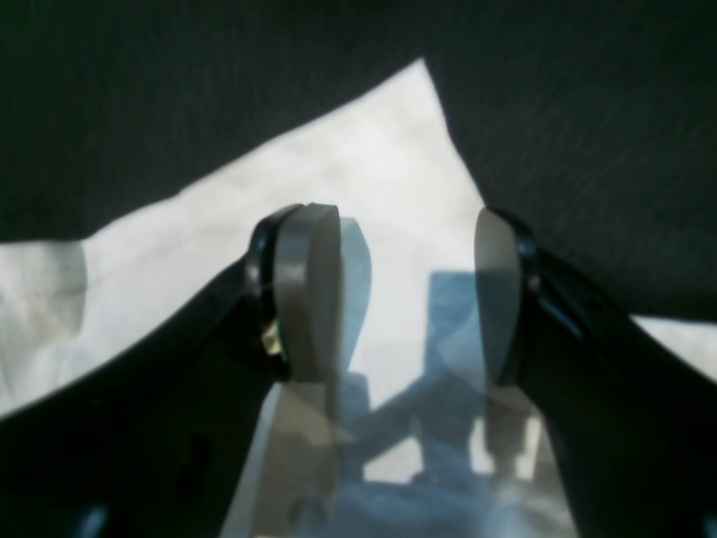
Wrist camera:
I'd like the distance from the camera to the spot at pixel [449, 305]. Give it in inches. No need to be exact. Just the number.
5
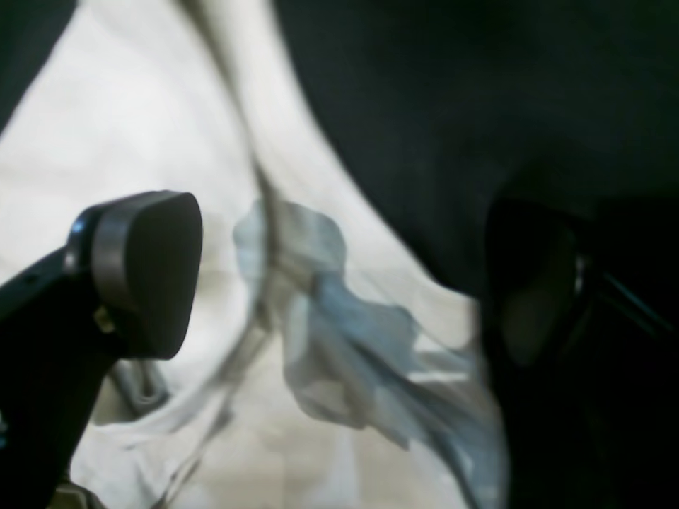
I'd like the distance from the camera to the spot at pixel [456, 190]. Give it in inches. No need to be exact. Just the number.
4
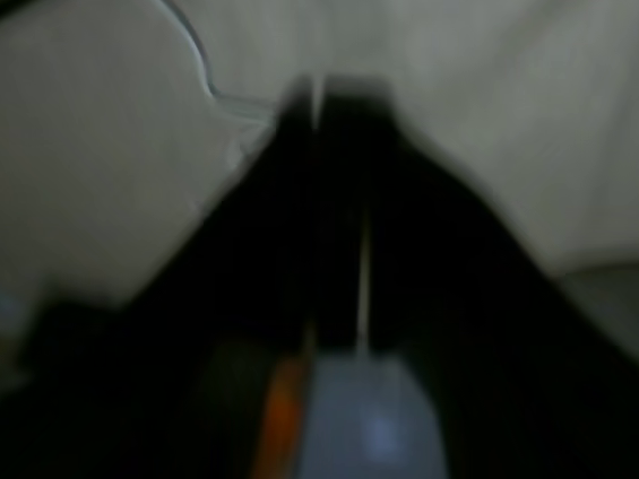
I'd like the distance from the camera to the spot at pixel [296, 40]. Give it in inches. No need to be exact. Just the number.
13
